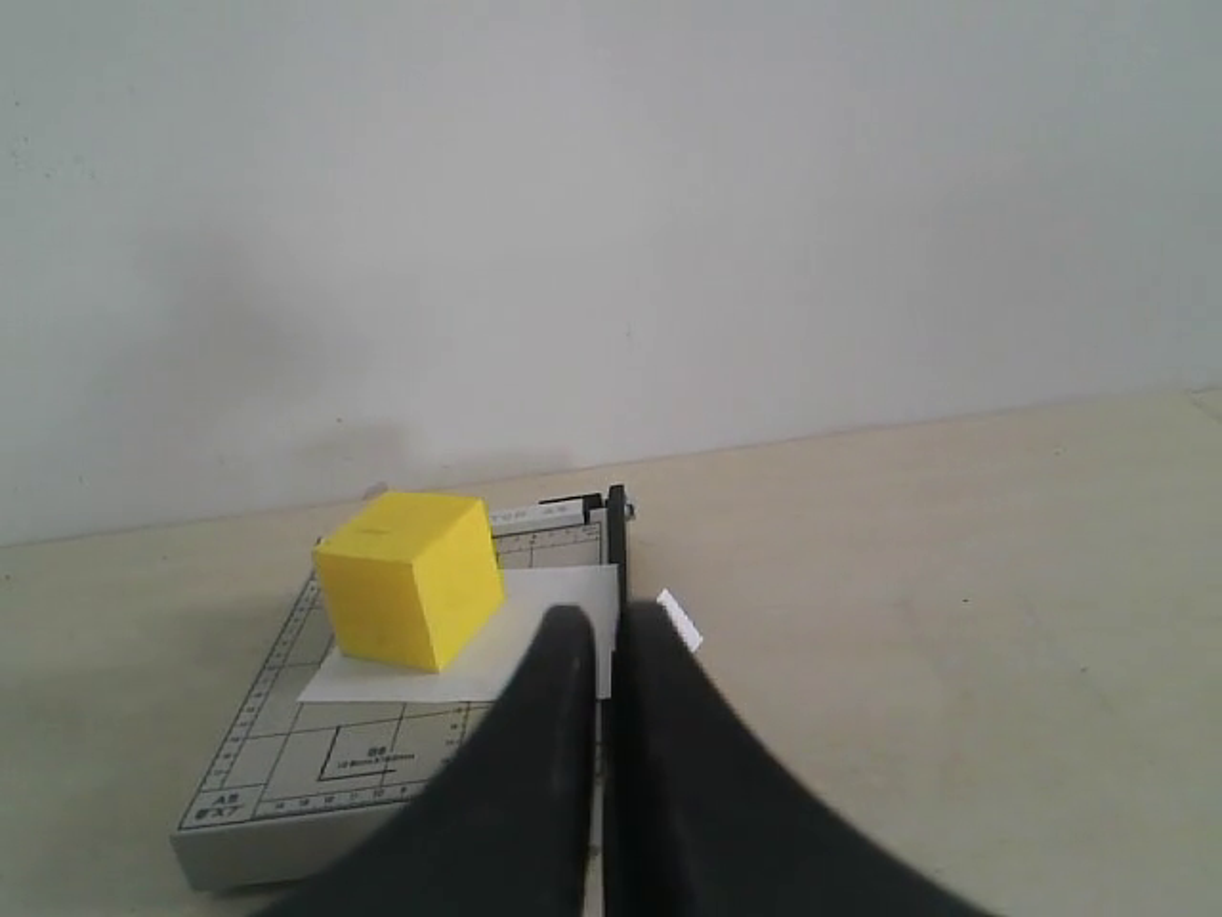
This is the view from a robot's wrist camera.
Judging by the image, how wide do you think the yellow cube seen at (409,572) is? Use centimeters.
8.4 centimeters wide.

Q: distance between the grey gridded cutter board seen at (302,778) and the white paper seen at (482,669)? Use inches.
approx 3.5 inches

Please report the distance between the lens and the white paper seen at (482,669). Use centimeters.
I'd estimate 44.5 centimeters.

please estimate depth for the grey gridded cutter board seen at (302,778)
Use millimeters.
Looks like 396 millimeters.

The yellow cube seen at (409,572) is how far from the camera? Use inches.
Close to 16.7 inches.

